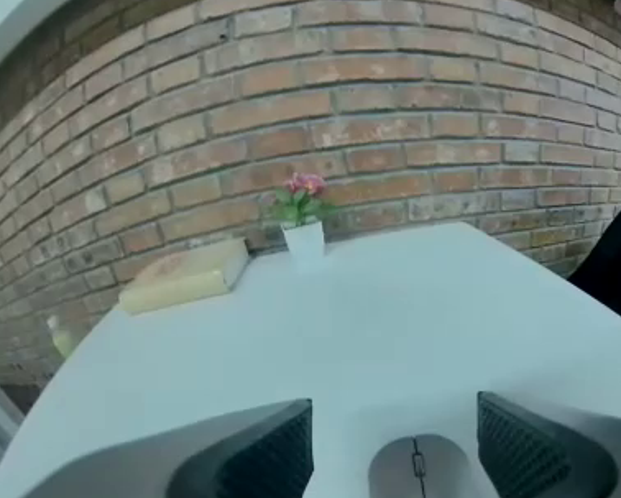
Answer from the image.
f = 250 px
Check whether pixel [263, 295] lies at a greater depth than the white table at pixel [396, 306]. yep
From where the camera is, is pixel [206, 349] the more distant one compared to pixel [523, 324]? yep
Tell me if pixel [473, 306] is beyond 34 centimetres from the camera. nope
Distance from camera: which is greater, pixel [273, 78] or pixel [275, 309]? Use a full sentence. Between pixel [275, 309] and pixel [273, 78], the one that lies farther from the camera is pixel [273, 78].
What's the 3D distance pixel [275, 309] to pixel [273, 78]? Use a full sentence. The segment joining pixel [275, 309] and pixel [273, 78] has a length of 41.6 centimetres.
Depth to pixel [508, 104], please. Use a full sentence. The camera sees pixel [508, 104] at a depth of 41.0 centimetres.
